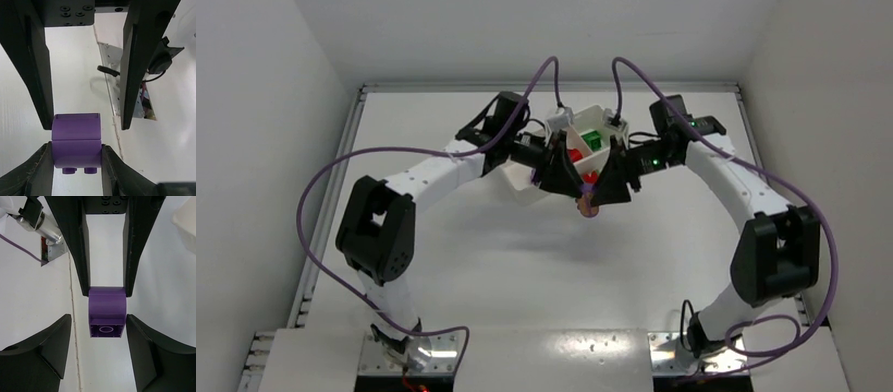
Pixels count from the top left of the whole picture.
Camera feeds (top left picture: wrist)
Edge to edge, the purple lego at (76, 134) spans 31 millimetres.
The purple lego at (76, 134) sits 143 millimetres from the camera.
